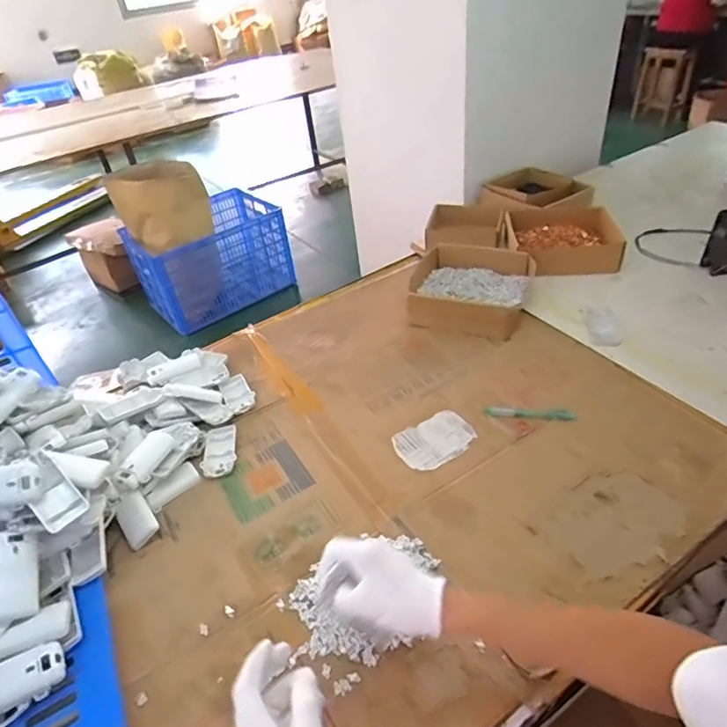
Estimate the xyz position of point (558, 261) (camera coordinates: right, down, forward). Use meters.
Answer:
(0.387, -0.202, 1.000)

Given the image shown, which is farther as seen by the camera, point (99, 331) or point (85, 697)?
point (99, 331)

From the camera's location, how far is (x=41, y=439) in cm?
64.3

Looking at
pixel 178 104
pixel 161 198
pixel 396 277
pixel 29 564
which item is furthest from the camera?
pixel 178 104

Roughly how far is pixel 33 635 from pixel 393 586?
378mm

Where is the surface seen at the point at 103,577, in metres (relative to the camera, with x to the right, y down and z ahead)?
(-0.317, 0.261, 0.614)

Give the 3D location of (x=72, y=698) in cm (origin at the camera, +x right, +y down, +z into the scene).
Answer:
(-28.7, 33.0, 49.7)

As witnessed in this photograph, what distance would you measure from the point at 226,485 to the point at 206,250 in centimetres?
152.0

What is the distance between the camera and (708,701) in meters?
0.351

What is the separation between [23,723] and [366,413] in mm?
520

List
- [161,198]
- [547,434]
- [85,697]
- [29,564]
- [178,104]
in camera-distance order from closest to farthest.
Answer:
[85,697] → [29,564] → [547,434] → [161,198] → [178,104]

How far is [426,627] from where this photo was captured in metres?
0.434

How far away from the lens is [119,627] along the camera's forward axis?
0.569 m

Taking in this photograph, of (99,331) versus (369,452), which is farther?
(99,331)

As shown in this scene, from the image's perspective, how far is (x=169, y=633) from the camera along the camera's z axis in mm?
561

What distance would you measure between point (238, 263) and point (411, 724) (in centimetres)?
190.8

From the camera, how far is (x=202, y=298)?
2.048m

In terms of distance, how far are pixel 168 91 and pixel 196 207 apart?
0.849 m

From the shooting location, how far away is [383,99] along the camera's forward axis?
1.297 meters

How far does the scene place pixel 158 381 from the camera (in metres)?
0.869

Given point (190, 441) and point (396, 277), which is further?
point (396, 277)

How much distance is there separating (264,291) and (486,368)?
1.554m

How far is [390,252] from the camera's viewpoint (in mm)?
1624
